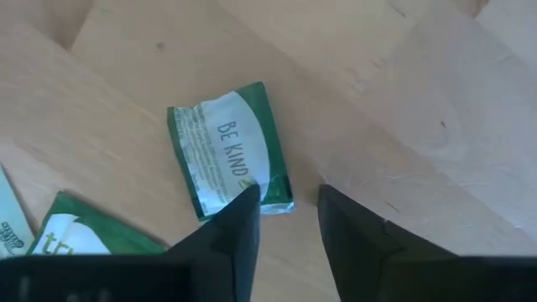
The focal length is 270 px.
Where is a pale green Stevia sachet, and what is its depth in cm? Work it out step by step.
Position in the image: (222, 130)
Endpoints: (182, 170), (279, 145)
Span in the image = sqrt((279 - 182)^2 + (170 - 145)^2) = 100 px
Actual span ≈ 3.9 cm
Distance = focal length * actual span / span in the image = 270 * 3.9 / 100 = 10.5 cm
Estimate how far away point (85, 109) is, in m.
0.11
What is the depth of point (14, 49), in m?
0.11
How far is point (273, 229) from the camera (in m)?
0.11
